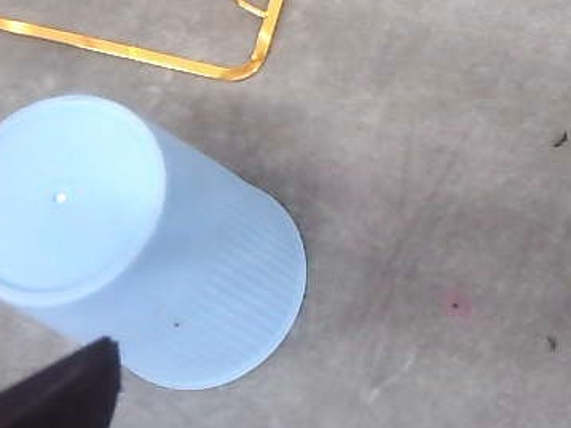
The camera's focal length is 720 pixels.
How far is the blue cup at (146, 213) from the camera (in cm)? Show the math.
Actual span: about 6.0 cm
Opposite edges: (75, 338), (186, 144)
Span in pixels = sqrt((186 - 75)^2 + (338 - 144)^2) = 224 px
Distance from the camera = focal length * actual span / span in pixels = 720 * 6.0 / 224 = 19.3 cm
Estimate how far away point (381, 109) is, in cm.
30.2
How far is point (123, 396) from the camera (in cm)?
10.8
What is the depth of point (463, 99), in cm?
30.0
